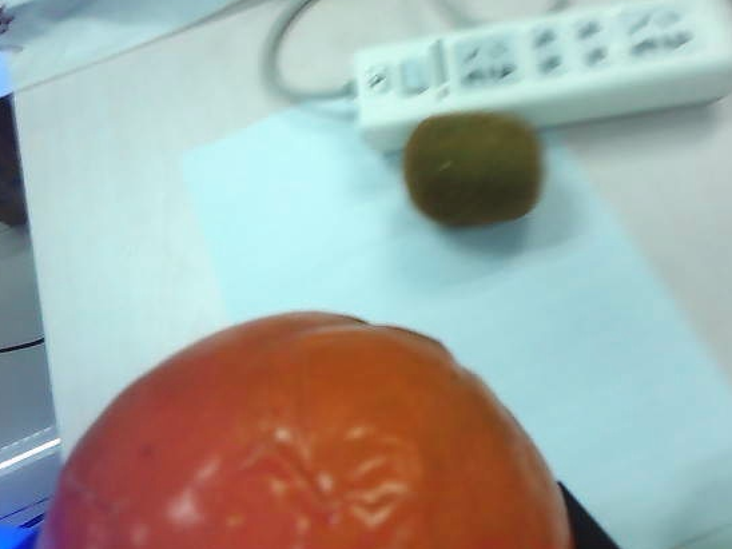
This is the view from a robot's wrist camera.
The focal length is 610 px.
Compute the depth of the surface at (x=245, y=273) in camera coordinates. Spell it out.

Thirty-five centimetres

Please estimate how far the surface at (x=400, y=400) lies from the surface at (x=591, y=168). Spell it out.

Twenty-eight centimetres

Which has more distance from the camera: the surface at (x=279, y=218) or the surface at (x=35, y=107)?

The surface at (x=35, y=107)

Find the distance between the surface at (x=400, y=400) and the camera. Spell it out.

Eight centimetres

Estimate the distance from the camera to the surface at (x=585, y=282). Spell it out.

Thirty centimetres

